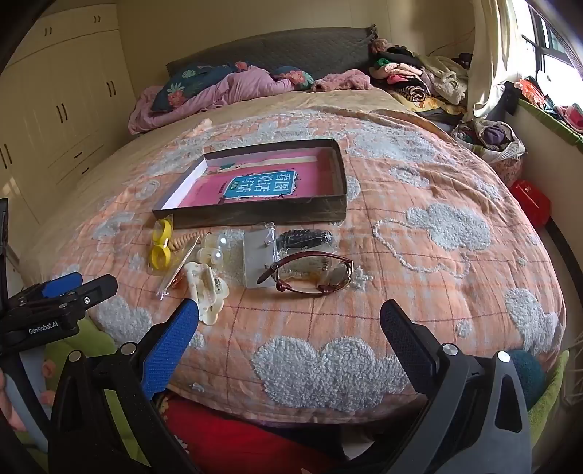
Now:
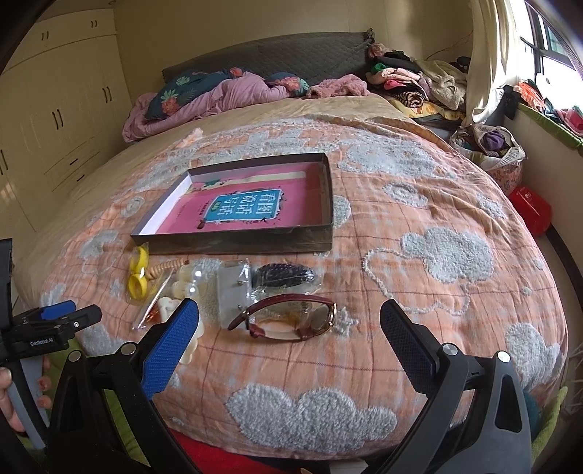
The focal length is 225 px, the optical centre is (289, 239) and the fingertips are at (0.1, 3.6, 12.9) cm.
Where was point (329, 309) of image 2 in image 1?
[346, 266]
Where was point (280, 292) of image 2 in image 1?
[303, 250]
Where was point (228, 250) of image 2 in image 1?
[249, 221]
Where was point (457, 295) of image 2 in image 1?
[458, 261]
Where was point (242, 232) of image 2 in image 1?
[263, 202]
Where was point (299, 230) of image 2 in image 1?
[316, 201]
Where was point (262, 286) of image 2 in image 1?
[285, 247]
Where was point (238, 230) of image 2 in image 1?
[259, 201]
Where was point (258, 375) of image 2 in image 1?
[284, 328]
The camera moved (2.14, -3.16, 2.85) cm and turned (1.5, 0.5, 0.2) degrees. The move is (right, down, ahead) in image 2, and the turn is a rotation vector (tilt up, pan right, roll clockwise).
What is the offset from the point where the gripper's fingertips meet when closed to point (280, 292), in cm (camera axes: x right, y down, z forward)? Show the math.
In image 1: (303, 250)
Lens distortion: small
Without the rotation = (303, 250) rotated by (-1.5, -0.5, -0.2) degrees = (301, 256)
Disparity in y = 256 − 292 = -36 px
Pixels from centre = 256 − 239 = 17 px
Depth = (focal length × move down − pixels from centre × move ahead) ÷ disparity = (225 × (-3.16) − 17 × 2.85) ÷ (-36) = (-711 − 48.45) ÷ (-36) = -759.45 ÷ (-36) = 21.1 cm
Right of the camera = (x − centre x) × depth ÷ focal length = (280 − 289) × 21.1 ÷ 225 = -0.8 cm
Down from the camera = (y − centre y) × depth ÷ focal length = (292 − 239) × 21.1 ÷ 225 = 5.0 cm
From the fingertips = (right, down, depth) − fingertips = (-0.8, 5.0, 21.1) − (0.1, 3.6, 12.9) = (-0.9, 1.4, 8.2) cm
Would closing now pinch that exact spot? no
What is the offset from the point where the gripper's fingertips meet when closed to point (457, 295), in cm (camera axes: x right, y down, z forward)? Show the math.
In image 1: (458, 261)
Lens distortion: too large to triangulate
Depth by eye ≈ 19.6 cm
Right of the camera ≈ 19.0 cm
Down from the camera ≈ 6.4 cm
From the fingertips = (right, down, depth) − fingertips = (19.0, 6.4, 19.6) − (0.1, 3.6, 12.9) = (18.9, 2.8, 6.7) cm
Would closing now pinch that exact spot? no
